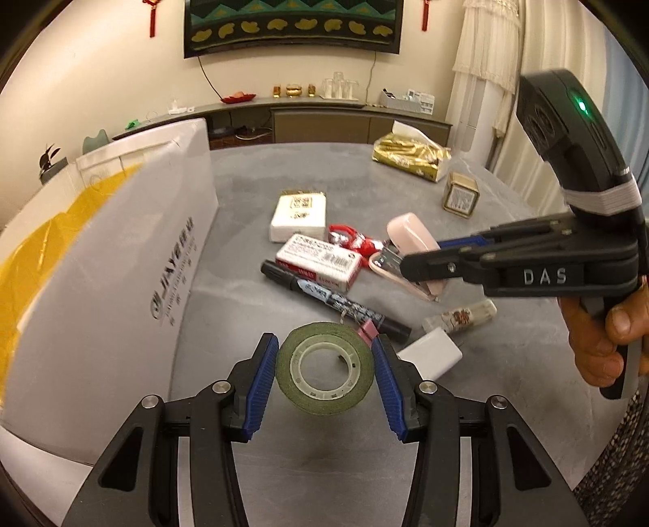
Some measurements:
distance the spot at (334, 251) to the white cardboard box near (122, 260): 170 mm.
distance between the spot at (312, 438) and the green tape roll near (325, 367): 51 mm.
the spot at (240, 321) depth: 185 mm.
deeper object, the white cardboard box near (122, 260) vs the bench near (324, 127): The bench.
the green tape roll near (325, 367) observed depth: 163 mm.
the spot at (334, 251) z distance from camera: 223 mm.
